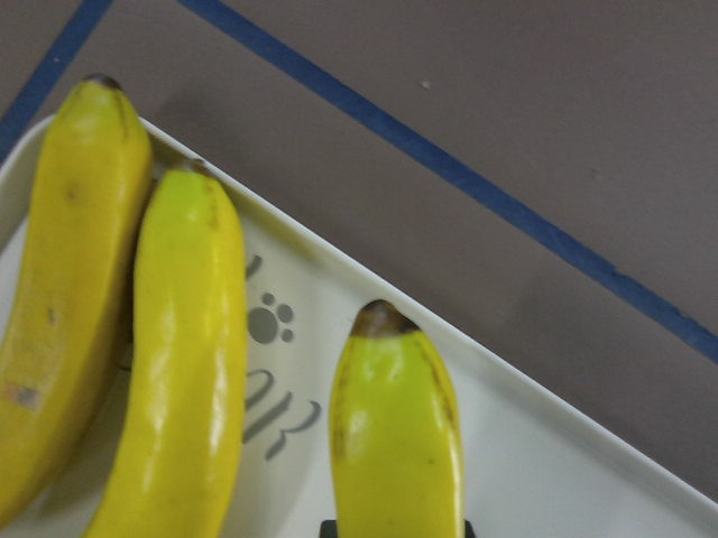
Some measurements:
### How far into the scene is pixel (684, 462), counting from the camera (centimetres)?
Roughly 21.5cm.

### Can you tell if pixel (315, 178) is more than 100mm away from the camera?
Yes.

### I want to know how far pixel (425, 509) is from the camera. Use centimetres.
Roughly 13.3cm.

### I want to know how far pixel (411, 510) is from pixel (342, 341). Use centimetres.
Roughly 8.5cm.

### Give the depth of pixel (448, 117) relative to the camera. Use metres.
Roughly 0.215m.

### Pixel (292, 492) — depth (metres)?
Roughly 0.206m.

